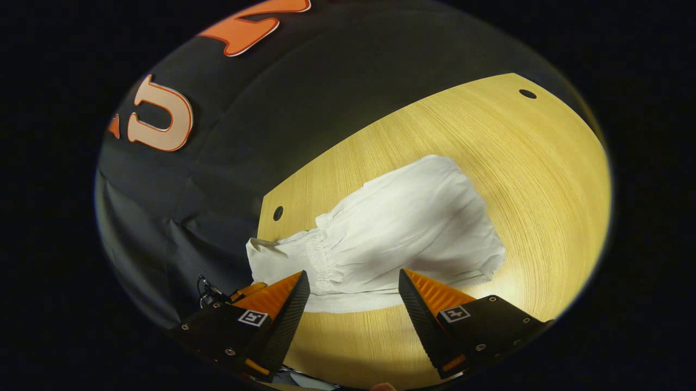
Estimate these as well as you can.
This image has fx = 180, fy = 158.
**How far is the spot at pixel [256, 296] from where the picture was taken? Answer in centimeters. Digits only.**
9.1

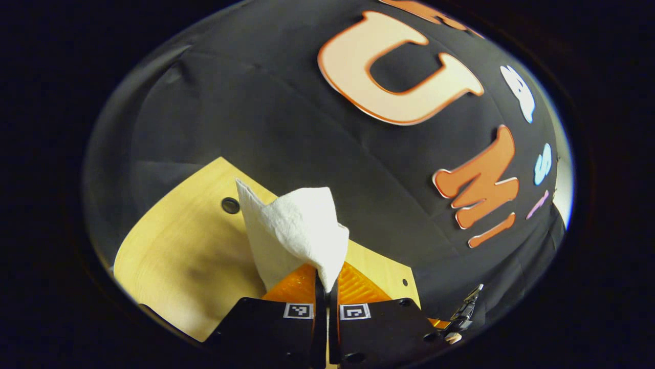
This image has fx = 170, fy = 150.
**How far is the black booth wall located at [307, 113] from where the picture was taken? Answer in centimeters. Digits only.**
30.9

